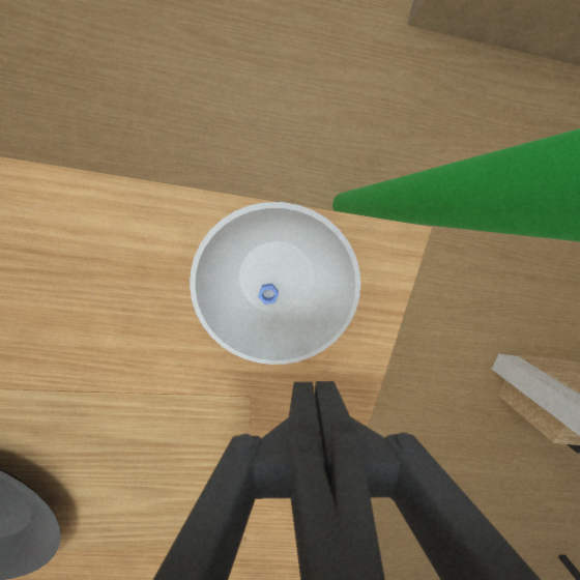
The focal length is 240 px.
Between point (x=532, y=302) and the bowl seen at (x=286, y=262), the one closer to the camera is the bowl seen at (x=286, y=262).
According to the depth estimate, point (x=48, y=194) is 0.155 m from the camera.
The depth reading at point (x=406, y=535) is 1.660 m.
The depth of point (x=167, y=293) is 0.179 m.
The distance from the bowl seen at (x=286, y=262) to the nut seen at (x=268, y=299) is 0.029 m.
